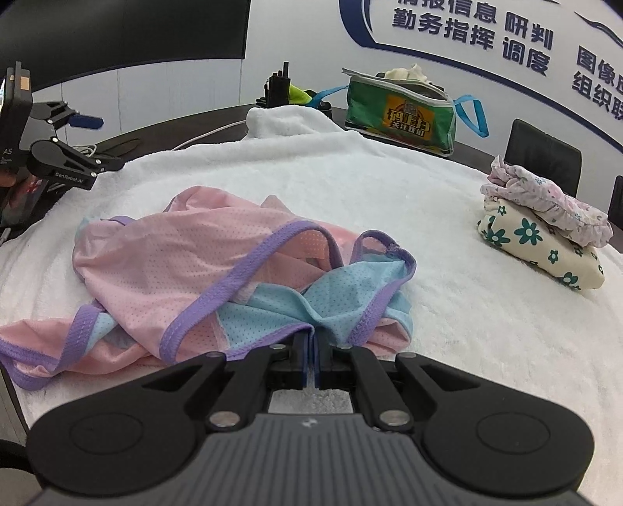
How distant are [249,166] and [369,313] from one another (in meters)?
0.308

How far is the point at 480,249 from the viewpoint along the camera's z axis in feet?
0.914

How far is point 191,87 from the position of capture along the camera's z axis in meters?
1.793

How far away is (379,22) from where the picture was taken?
6.047 ft

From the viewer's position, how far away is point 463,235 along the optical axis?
299mm

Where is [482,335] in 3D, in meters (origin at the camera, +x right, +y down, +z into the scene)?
(0.127, 0.053, 0.184)

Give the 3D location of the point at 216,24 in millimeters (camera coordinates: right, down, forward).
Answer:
(-743, -1887, 1621)

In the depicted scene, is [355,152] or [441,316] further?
[355,152]

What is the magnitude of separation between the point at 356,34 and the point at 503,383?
2.842 meters

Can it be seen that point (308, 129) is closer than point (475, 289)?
No

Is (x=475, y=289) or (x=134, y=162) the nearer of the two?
(x=475, y=289)

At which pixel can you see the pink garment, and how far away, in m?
[164, 265], 0.147 m

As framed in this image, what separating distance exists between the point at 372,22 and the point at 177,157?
2.605m

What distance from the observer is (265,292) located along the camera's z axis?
0.467 ft

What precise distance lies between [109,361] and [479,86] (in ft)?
8.820

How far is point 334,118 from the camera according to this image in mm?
710

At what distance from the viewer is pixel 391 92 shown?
1.869 ft

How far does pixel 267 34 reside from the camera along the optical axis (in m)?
2.036
